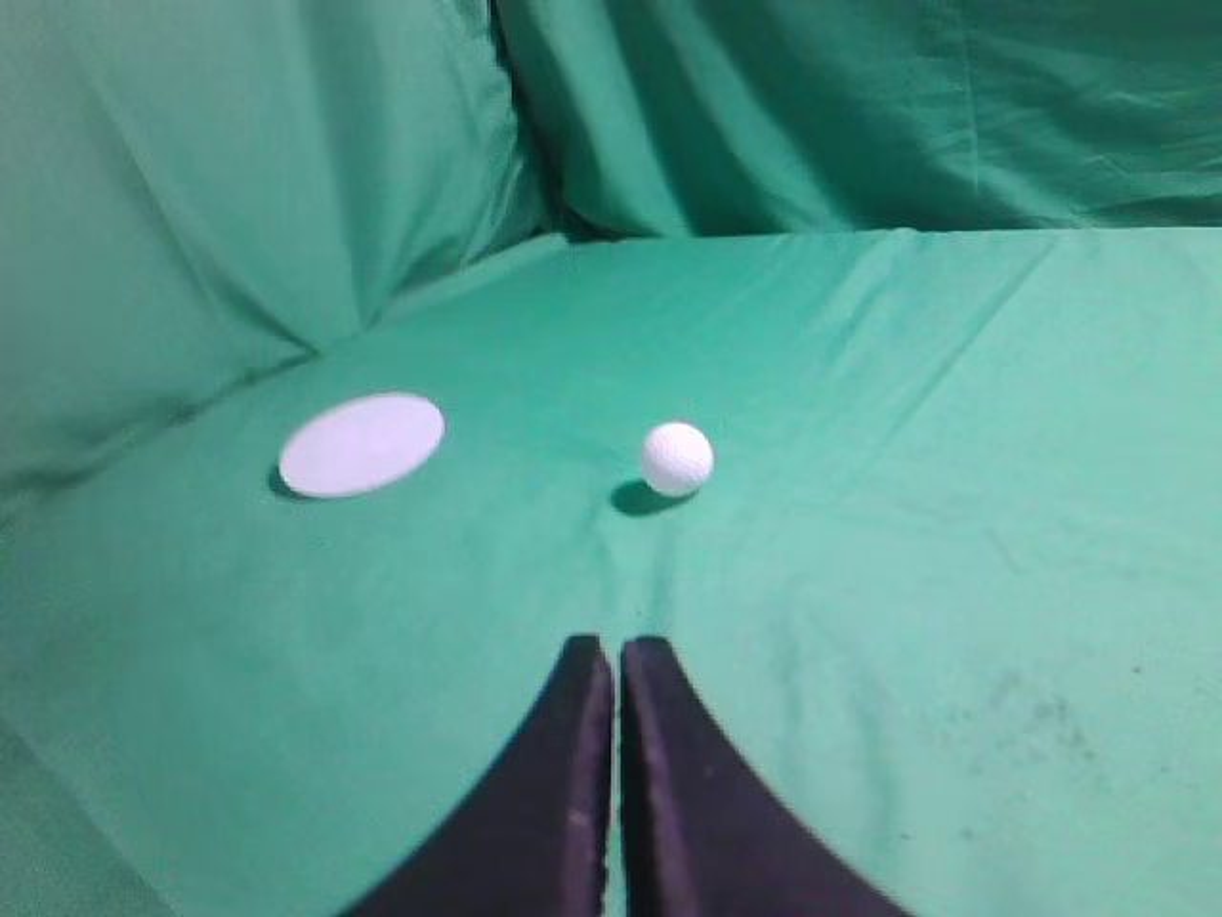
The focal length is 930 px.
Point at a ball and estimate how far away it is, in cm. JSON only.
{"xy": [676, 453], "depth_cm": 50.8}
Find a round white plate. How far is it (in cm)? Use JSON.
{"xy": [371, 440], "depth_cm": 69.6}
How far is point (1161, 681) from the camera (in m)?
0.34
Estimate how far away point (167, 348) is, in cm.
83.7
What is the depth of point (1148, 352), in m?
0.52
